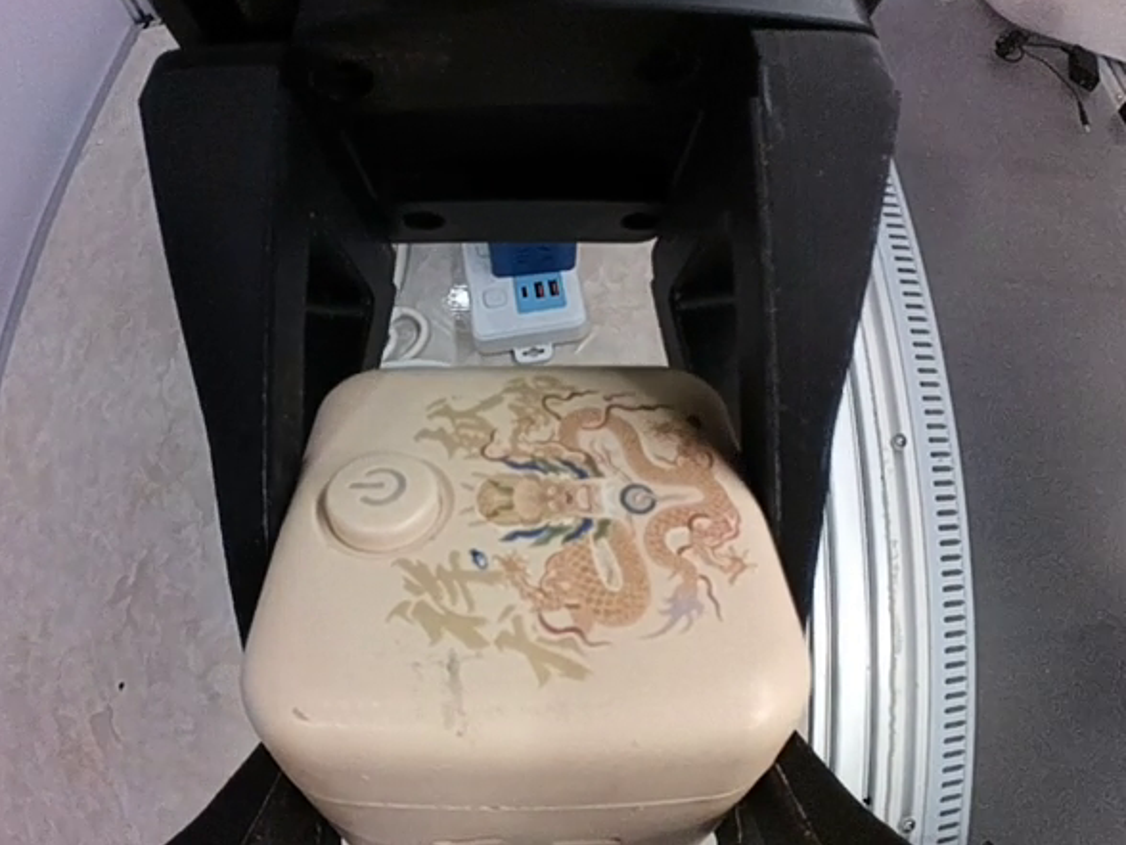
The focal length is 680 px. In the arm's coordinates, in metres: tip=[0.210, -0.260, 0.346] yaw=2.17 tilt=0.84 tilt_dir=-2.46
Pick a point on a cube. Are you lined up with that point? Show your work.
Cube: pixel (523, 583)
Where the gripper would land, going straight down: (523, 725)
Error right in the image ≈ 0.005 m
Error up in the image ≈ 0.017 m
Image right, in the arm's axes = (cos(yaw), sin(yaw)) = (cos(2.17), sin(2.17)) = (-0.564, 0.826)
Image up, in the arm's axes = (-sin(yaw), cos(yaw)) = (-0.826, -0.564)
Move = error right · image right + error up · image up = 0.005 · (-0.564, 0.826) + 0.017 · (-0.826, -0.564) = (-0.017, -0.005) m
Goal = tip + move = (0.210, -0.260) + (-0.017, -0.005) = (0.193, -0.265) m
Length of the move = √((-0.017)² + (-0.005)²) = 0.018 m
Lined up (within 0.02 m)? 0.018 < 0.02, so yes
